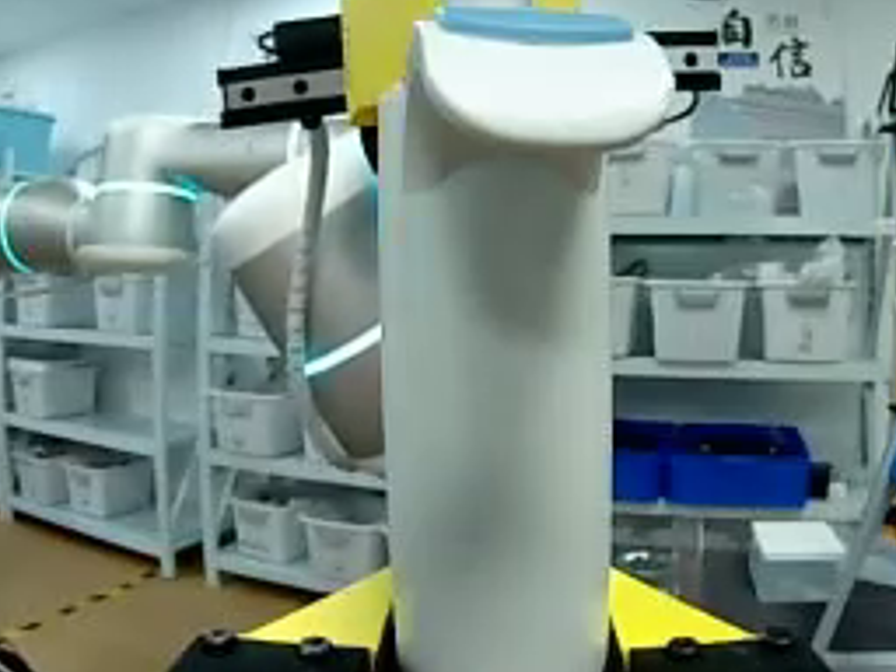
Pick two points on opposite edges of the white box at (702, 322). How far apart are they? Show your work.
Physical size ≈ 25.1 cm
Opposite edges: (652, 322), (740, 322)
Size in pixels = 740 - 652 = 88 px
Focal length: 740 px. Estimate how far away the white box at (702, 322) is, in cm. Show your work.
Distance = focal length * physical size / size in pixels = 740 * 25.1 / 88 = 211.1 cm
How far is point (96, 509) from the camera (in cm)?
282.9
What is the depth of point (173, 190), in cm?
77.0
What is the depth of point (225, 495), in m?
2.754
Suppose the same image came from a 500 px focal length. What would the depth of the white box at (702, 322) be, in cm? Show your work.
Distance = focal length * physical size / size in pixels = 500 * 25.1 / 88 = 142.6 cm
